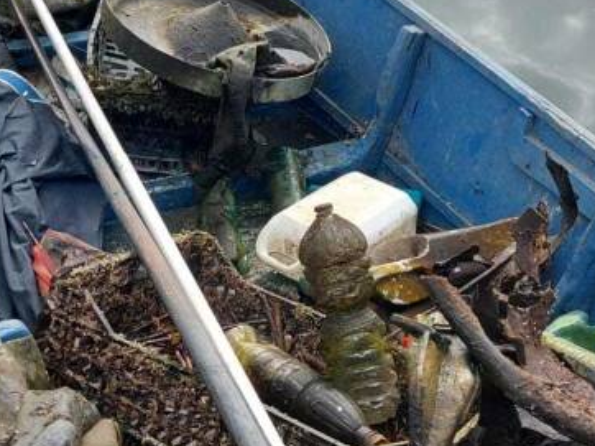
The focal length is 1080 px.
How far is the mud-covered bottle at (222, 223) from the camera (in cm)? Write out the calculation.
Edges: (226, 178), (239, 269)
Physical size ≈ 37.1 cm
Apparent size = √((239 − 226)² + (269 − 178)²) = 92 px
Distance = focal length × physical size ÷ apparent size = 1080 × 37.1 ÷ 92 = 435.5 cm
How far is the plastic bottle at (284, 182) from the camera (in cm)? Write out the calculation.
Edges: (282, 146), (289, 206)
Physical size ≈ 25.0 cm
Apparent size = √((289 − 282)² + (206 − 146)²) = 60 px
Distance = focal length × physical size ÷ apparent size = 1080 × 25.0 ÷ 60 = 450.0 cm
